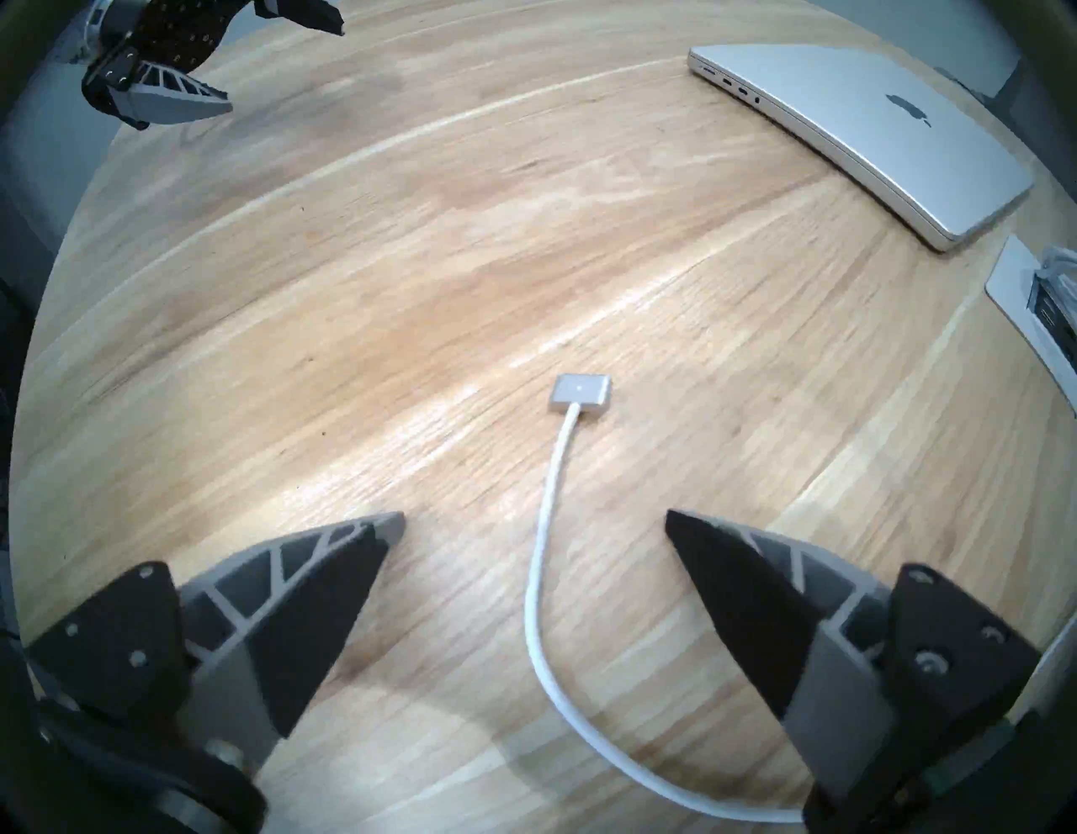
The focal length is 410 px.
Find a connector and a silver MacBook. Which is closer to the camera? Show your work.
Connector: pixel (589, 389), depth ≈ 13.2 cm
Silver MacBook: pixel (895, 134), depth ≈ 20.6 cm
Compare the depths: 13.2 < 20.6
Answer: connector
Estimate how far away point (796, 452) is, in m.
0.128
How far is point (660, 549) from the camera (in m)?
0.116
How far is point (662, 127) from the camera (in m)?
0.221
